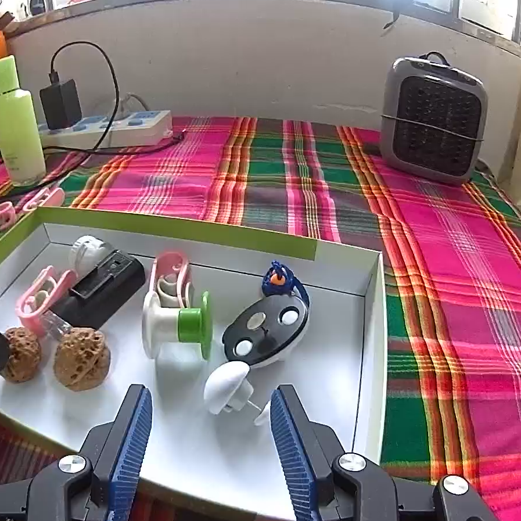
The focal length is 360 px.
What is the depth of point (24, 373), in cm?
16.6
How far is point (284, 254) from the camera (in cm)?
20.4
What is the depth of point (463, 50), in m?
0.356
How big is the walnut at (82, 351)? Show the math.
Real span ≈ 3.0 cm
Opposite edges: (82, 328), (82, 390)
Span in the image = 390 - 328 = 62 px
